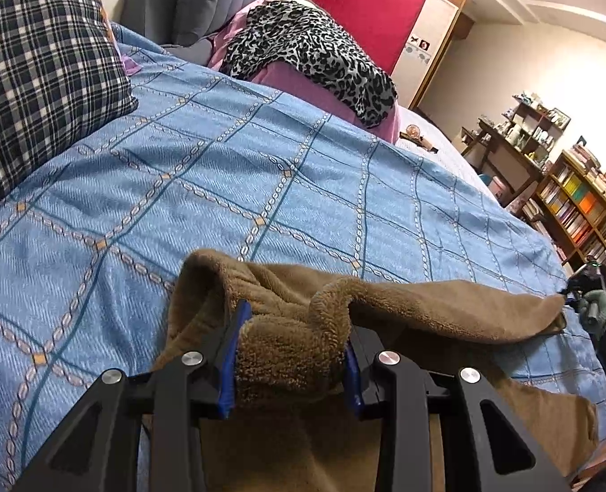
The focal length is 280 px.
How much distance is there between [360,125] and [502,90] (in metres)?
3.625

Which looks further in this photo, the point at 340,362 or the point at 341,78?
the point at 341,78

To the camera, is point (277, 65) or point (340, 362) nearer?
point (340, 362)

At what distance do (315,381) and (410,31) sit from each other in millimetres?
3704

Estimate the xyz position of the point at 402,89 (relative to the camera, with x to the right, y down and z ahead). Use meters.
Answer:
(1.392, -2.126, 3.163)

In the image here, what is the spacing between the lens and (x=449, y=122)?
399.2 centimetres

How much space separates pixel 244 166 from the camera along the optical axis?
0.368 metres

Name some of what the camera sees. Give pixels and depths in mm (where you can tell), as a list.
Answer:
- leopard-print cloth (307, 52): 809 mm
- blue checked cover (248, 173): 371 mm
- brown fleece pants (428, 306)
- dark plaid pillow (16, 74)

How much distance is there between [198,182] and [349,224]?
0.214 metres

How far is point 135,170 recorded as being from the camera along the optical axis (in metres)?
0.279

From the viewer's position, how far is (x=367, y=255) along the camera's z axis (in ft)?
1.187

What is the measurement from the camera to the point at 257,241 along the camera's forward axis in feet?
0.980

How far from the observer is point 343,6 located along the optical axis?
2.227m

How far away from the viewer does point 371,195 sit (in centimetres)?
48.8

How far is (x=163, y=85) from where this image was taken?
1.476 feet

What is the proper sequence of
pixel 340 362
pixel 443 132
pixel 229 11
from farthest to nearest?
pixel 443 132
pixel 229 11
pixel 340 362

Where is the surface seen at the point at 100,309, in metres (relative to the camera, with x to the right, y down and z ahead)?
(-0.162, 0.053, 0.175)

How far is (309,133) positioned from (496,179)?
2.963 meters
